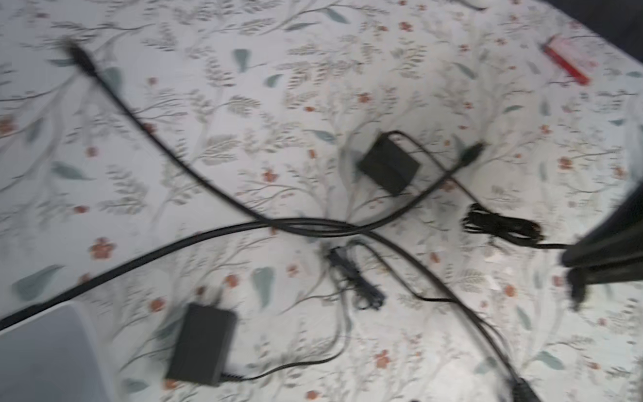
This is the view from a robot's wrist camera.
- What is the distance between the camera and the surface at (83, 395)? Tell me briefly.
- The surface at (83, 395) sits 20.7 cm from the camera.
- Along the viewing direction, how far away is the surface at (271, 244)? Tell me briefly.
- The surface at (271, 244) appears at a camera distance of 28.5 cm.
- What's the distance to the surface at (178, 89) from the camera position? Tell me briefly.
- The surface at (178, 89) has a depth from the camera of 33.7 cm.
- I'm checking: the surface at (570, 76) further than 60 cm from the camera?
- no
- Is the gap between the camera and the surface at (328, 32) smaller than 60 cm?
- yes
